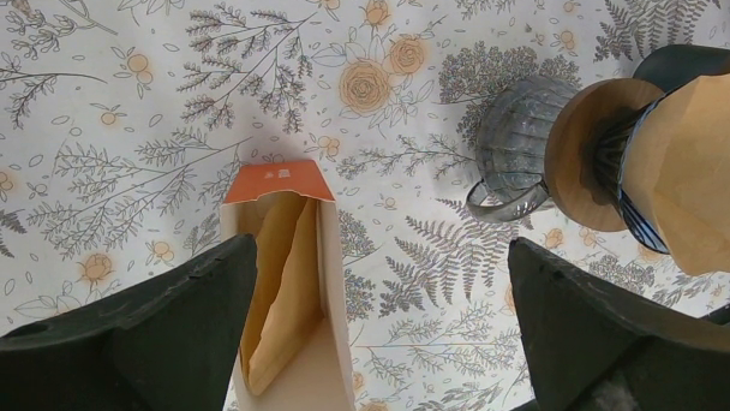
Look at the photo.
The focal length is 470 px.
the brown paper coffee filter at (x=698, y=154) horizontal offset from tool tip: Right: 14.5 centimeters
axial distance tip to the brown paper coffee filter at (x=698, y=154): 6.8 centimeters
